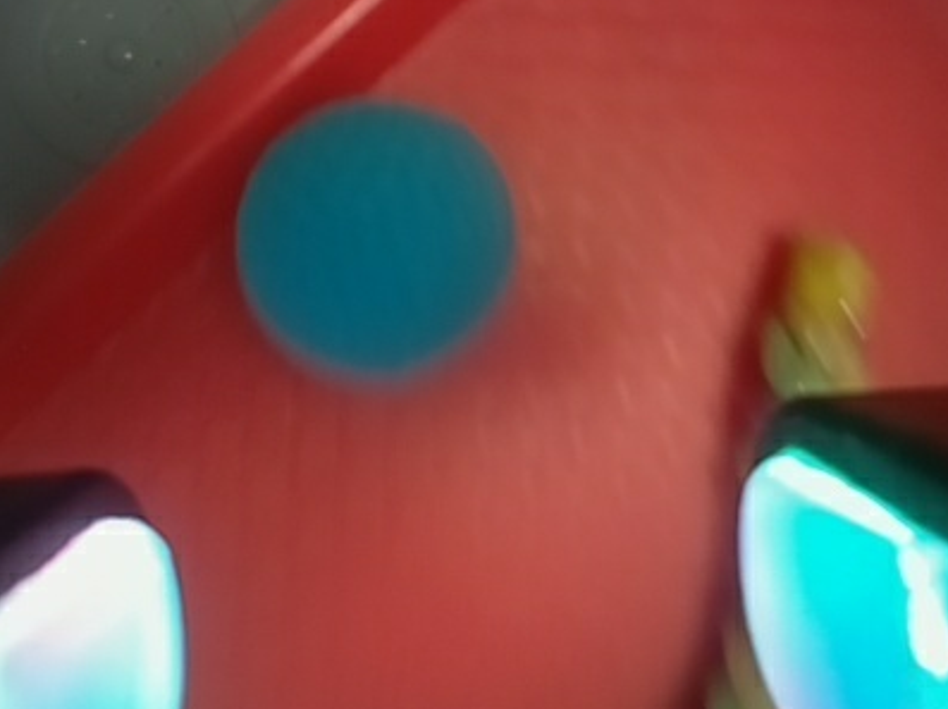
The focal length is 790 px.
> Jaw opening for the blue ball? No need to be exact. Tell me briefly.
38 millimeters, roughly.
> Where along the depth axis is the blue ball, counting from the camera? No need to be exact. Answer in a sentence.
It's about 107 millimeters away.
